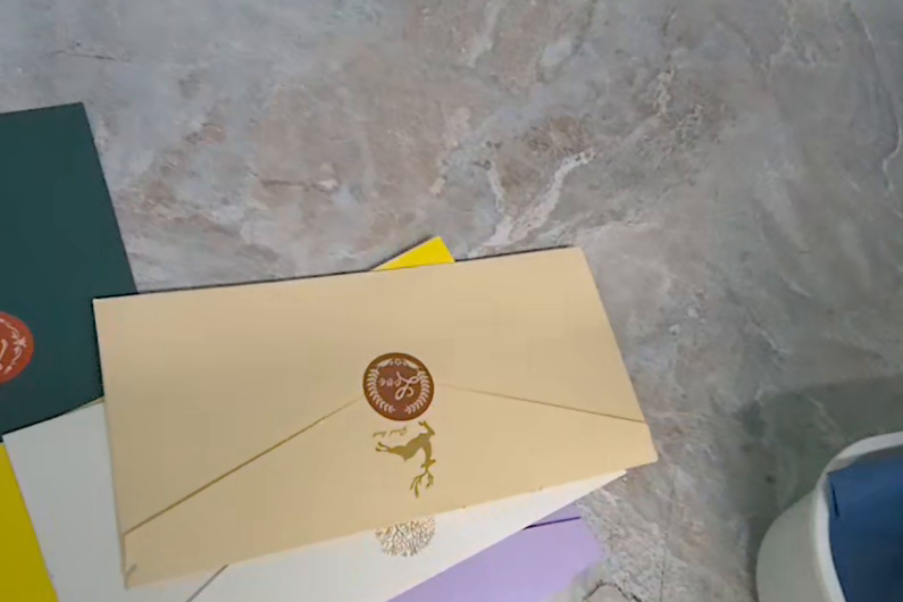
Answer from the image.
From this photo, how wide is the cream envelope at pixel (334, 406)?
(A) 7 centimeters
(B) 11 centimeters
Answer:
(B) 11 centimeters
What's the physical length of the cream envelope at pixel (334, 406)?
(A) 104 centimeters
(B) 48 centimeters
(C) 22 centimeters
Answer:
(C) 22 centimeters
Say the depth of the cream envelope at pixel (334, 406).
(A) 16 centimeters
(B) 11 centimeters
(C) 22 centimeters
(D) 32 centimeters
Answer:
(D) 32 centimeters
